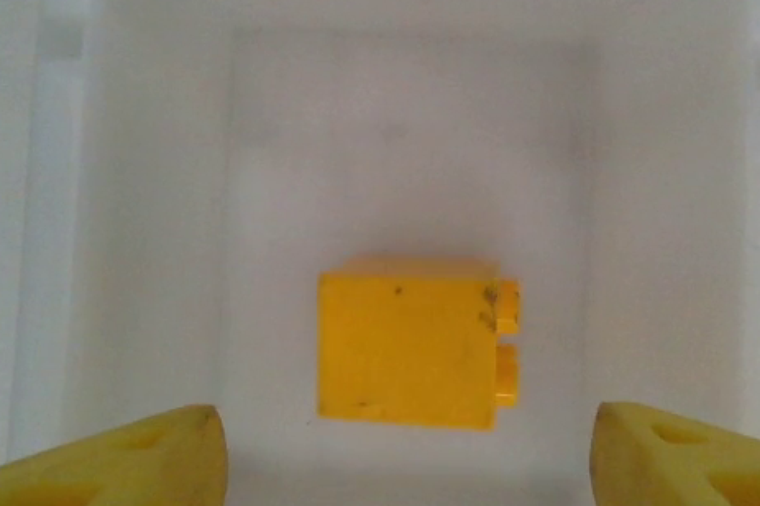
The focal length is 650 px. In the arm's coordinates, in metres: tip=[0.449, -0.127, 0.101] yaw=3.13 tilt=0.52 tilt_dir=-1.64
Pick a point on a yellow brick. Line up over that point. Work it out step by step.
Yellow brick: at (412, 329)
Spot straight below the gripper: (401, 386)
Error right in the image ≈ 0.003 m
Error up in the image ≈ 0.011 m
Image right, in the arm's axes = (cos(yaw), sin(yaw)) = (cos(3.13), sin(3.13)) = (-1.000, 0.012)
Image up, in the arm's axes = (-sin(yaw), cos(yaw)) = (-0.012, -1.000)
Move = error right · image right + error up · image up = 0.003 · (-1.000, 0.012) + 0.011 · (-0.012, -1.000) = (-0.003, -0.011) m
New position = tip + move = (0.449, -0.127) + (-0.003, -0.011) = (0.446, -0.138) m
Distance to move = √((-0.003)² + (-0.011)²) = 0.011 m
Lined up before the move (within 0.02 m)? 0.011 < 0.02, so yes
